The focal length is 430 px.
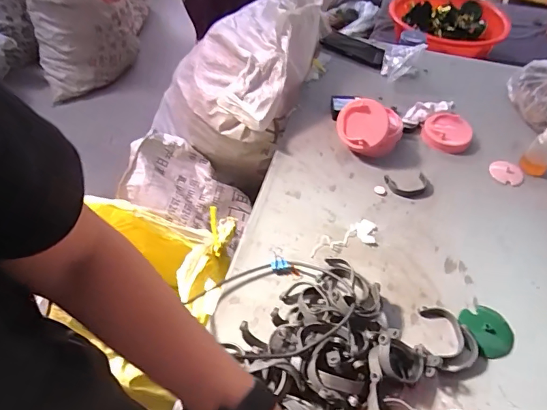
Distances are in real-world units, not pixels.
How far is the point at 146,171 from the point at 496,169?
0.807 meters

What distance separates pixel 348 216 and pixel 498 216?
27.2 cm

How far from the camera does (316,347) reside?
54.1 centimetres

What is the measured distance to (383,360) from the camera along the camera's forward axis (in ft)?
1.737

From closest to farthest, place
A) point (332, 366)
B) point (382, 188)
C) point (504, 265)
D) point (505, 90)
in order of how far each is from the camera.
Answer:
1. point (332, 366)
2. point (504, 265)
3. point (382, 188)
4. point (505, 90)

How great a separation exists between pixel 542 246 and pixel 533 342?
0.182 meters

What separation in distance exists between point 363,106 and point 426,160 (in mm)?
164

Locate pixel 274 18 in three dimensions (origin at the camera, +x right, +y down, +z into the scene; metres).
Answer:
(0.002, -0.461, 1.072)

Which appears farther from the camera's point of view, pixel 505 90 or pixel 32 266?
pixel 505 90

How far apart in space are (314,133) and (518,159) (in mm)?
406

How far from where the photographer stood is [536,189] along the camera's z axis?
2.585ft

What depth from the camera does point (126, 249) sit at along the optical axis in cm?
35.9

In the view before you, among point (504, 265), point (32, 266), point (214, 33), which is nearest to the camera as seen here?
point (32, 266)

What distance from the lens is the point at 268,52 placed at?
3.055 feet

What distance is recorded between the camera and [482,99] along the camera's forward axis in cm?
97.2

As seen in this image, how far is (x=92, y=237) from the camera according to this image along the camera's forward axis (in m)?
0.346

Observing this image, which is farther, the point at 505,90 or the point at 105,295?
the point at 505,90

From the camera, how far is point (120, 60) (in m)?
2.072

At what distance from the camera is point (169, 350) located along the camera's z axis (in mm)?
350

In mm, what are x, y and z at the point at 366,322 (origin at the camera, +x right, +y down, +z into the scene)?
(133, 168, 606)

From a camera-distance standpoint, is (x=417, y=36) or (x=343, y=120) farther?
(x=417, y=36)

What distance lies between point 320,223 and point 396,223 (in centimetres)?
13.3

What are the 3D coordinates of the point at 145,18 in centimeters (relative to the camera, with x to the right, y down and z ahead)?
(-74.3, -108.7, 254.6)
